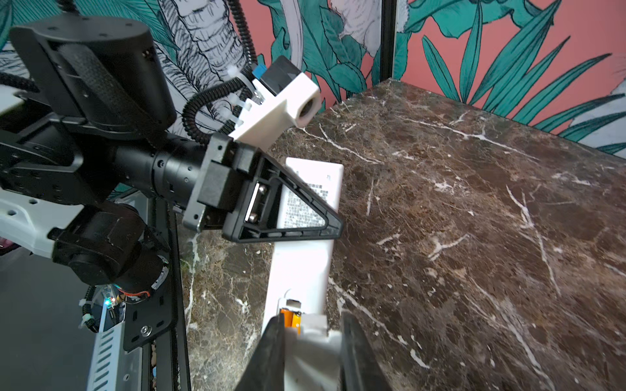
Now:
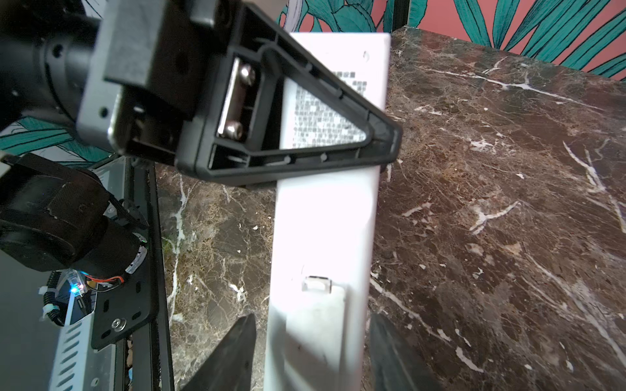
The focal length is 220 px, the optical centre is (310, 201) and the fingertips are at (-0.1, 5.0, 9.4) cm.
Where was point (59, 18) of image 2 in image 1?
[163, 143]
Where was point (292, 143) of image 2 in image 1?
[284, 221]
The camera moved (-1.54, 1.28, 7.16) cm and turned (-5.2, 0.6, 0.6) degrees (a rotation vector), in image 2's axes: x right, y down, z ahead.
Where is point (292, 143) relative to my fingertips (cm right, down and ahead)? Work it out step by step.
Match in image 1: (284, 221)
Lens distortion: small, but non-square pixels can throw off triangulation
Estimated depth ≈ 10.2 cm
Right of the camera ≈ -0.8 cm
Down from the camera ≈ -2.5 cm
From the fingertips = (right, down, depth) - fingertips = (-0.8, -2.5, 10.2) - (-0.1, 5.0, 9.4) = (-0.7, -7.5, 0.8) cm
Between the fingers? no
